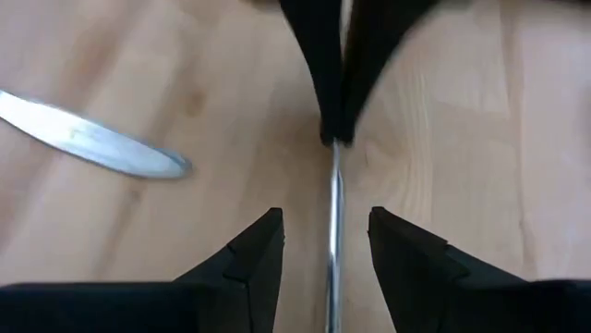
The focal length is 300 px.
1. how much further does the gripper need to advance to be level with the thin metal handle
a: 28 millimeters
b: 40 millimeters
b
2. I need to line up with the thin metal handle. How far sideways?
right 9 millimeters
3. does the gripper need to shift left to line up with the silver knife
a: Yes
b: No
a
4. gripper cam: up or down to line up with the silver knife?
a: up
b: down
a
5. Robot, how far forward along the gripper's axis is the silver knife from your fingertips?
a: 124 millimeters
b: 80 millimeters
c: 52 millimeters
c
